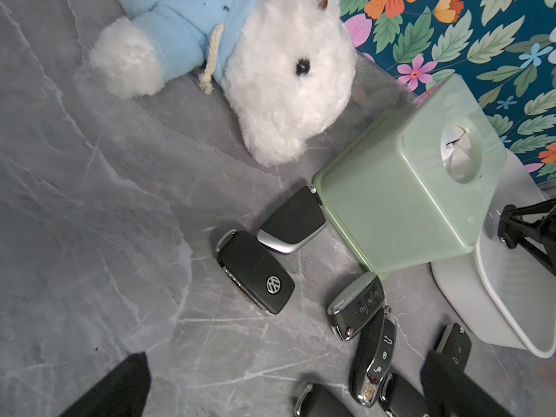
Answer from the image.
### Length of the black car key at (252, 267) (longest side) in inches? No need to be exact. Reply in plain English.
End to end, the black car key at (252, 267) spans about 3in.

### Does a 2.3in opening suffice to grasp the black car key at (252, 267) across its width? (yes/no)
yes

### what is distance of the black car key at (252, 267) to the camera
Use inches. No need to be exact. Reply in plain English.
The distance from the camera to the black car key at (252, 267) is 8in.

